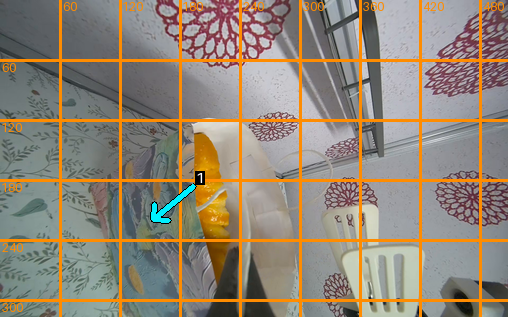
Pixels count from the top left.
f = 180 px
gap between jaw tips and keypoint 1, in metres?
0.117
